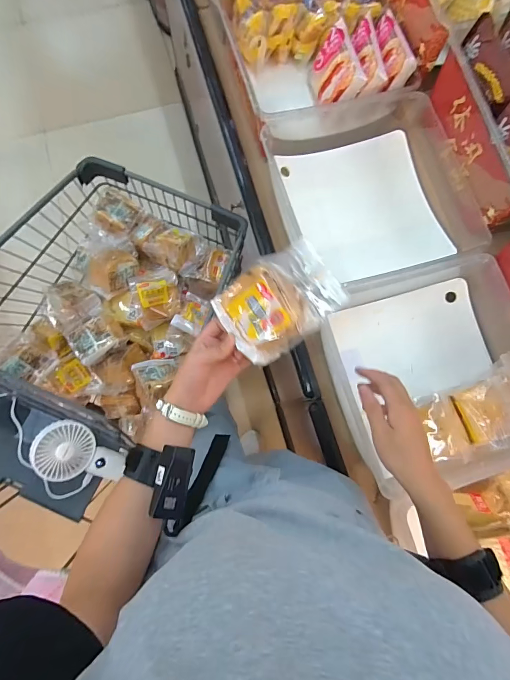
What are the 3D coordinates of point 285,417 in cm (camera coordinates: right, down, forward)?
(11.0, 27.6, 125.9)

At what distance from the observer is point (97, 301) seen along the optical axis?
760 mm

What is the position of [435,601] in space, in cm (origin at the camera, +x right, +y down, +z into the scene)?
(10.8, 15.6, 21.0)

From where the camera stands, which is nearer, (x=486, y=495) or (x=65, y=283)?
(x=486, y=495)

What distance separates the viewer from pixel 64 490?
58.1 centimetres

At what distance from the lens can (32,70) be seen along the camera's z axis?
1754 mm

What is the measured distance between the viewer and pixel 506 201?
50.9 cm

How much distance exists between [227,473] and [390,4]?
83.6 centimetres

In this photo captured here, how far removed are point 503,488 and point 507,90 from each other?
1.799 ft

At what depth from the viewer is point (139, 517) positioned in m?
0.380

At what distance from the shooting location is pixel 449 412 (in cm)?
50.6

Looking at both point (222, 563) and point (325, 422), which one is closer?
point (222, 563)

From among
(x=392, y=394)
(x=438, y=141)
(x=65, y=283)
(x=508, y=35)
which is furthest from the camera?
(x=65, y=283)

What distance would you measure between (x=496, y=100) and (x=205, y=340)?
51.5 cm

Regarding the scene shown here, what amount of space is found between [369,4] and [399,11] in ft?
0.198

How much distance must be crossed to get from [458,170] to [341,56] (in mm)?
276

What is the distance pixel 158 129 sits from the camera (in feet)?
5.025

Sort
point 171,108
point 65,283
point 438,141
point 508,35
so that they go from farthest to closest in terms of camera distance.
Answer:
1. point 171,108
2. point 65,283
3. point 438,141
4. point 508,35

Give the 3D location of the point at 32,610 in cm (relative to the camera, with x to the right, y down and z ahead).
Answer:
(-16.0, 19.4, 25.3)

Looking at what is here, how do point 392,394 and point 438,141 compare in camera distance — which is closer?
point 392,394

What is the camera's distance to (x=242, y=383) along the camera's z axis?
136.2cm

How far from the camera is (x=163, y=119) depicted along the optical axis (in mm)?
1541

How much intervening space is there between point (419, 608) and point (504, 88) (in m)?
0.607
